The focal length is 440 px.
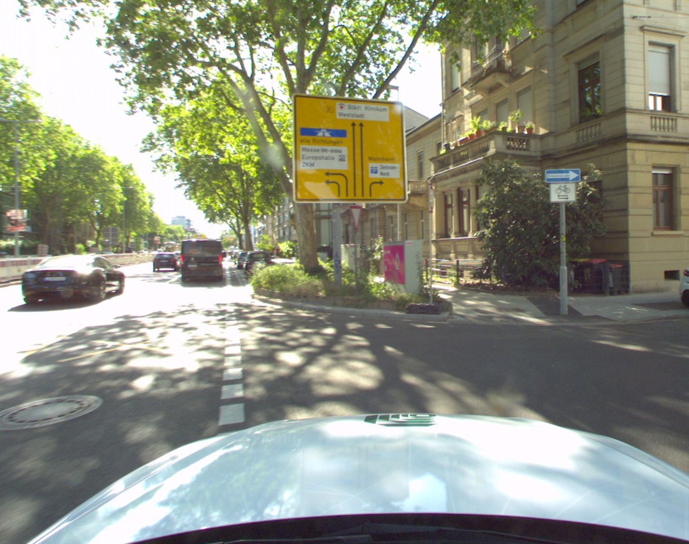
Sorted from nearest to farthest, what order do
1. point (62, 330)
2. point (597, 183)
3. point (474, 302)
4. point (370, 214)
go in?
point (62, 330) → point (474, 302) → point (597, 183) → point (370, 214)

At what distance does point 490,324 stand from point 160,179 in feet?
161

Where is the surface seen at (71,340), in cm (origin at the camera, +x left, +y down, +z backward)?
(459, 113, -813)

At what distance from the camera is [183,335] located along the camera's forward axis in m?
8.37

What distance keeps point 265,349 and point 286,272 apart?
922 cm

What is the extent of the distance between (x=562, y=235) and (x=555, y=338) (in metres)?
5.66

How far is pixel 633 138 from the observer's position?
12275mm

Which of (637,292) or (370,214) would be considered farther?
(370,214)

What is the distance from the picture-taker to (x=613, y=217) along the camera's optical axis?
1301cm

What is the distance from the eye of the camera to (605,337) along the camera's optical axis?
7321 millimetres

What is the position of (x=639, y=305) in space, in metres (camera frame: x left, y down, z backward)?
(-7.58, 0.86, -10.46)

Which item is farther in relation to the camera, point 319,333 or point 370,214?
point 370,214

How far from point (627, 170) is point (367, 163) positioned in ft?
26.3

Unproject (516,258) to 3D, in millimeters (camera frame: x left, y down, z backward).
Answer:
(-5119, -395, -12446)

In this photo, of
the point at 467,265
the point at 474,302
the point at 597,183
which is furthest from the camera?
the point at 467,265

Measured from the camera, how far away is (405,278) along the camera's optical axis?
11.4m

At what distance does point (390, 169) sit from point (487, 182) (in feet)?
12.1

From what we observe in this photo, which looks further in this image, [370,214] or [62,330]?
[370,214]

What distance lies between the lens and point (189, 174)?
150ft

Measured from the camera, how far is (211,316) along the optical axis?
10684 millimetres

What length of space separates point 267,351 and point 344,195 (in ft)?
23.5

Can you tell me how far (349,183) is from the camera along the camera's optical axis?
12919 mm

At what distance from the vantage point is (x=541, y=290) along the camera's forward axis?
1279cm
